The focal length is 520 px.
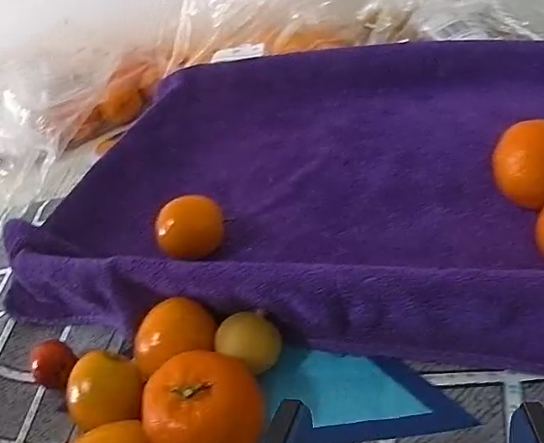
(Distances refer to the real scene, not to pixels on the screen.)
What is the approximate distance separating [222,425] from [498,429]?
8.8 centimetres

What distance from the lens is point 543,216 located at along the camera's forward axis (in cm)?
17.4

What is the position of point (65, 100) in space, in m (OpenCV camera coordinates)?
(-0.178, -0.103, 0.407)

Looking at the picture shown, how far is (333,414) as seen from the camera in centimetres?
16.9

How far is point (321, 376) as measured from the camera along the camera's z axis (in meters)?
0.18

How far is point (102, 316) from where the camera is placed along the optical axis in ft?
0.77

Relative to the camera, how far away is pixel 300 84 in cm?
34.9

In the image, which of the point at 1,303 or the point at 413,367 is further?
the point at 1,303

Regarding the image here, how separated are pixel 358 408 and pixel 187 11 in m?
0.39

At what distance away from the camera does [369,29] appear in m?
0.39

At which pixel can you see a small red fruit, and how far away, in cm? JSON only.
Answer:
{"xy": [53, 362], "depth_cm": 21.5}

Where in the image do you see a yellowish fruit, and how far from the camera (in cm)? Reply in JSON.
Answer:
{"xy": [248, 341], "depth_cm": 18.3}

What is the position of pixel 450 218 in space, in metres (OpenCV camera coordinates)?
(0.079, -0.002, 0.221)

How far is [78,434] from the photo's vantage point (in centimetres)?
19.2

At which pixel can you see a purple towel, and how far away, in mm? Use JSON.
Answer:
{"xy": [400, 148], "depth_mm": 278}

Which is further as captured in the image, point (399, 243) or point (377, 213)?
point (377, 213)

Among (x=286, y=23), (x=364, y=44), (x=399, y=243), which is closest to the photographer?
(x=399, y=243)

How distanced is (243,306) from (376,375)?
0.06m

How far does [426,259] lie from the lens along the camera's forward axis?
20.6cm

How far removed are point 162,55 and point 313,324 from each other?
1.158 feet
